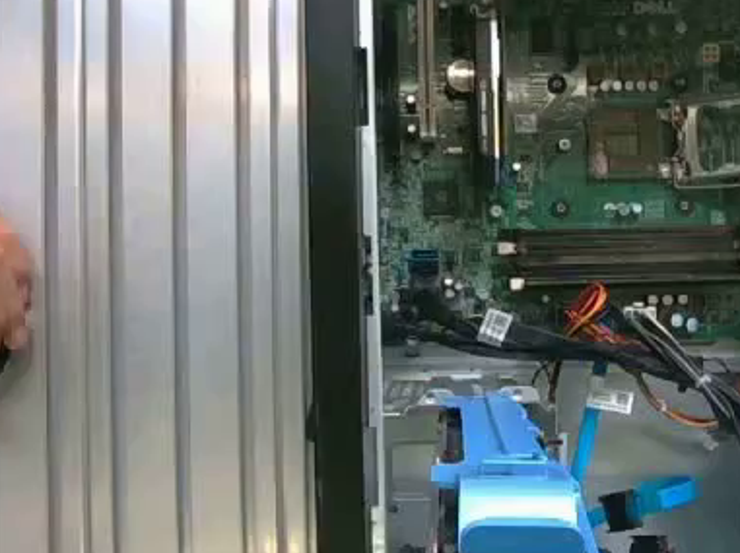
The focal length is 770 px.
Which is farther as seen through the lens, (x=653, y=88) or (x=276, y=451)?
(x=276, y=451)

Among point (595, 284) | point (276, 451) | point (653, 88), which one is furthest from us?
point (276, 451)

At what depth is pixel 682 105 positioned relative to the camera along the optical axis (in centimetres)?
44.5

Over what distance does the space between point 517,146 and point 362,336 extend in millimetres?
204

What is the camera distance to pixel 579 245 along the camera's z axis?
444mm

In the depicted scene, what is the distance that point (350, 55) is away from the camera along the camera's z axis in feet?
1.01

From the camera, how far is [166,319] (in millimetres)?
489

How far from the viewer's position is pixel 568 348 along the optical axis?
1.251 ft

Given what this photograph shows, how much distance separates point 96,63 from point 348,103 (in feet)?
0.85

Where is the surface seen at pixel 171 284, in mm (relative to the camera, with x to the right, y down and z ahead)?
(-121, 5, 489)

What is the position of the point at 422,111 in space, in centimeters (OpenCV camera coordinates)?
(3.1, -9.6, 44.8)

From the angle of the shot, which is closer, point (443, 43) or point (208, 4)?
point (443, 43)

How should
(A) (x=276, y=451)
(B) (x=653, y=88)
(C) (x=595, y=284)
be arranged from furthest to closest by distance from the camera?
(A) (x=276, y=451)
(B) (x=653, y=88)
(C) (x=595, y=284)

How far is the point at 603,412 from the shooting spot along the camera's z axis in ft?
1.52

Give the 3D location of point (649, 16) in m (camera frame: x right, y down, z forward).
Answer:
(0.168, -0.157, 0.451)

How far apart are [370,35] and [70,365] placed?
0.30 m

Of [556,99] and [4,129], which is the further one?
[4,129]

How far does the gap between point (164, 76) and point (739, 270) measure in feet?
1.21

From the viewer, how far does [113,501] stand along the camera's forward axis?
0.49 meters

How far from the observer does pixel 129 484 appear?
0.49m

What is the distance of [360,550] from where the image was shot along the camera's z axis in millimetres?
301

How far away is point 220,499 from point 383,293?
0.536ft

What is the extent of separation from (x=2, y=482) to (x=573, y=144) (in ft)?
1.33
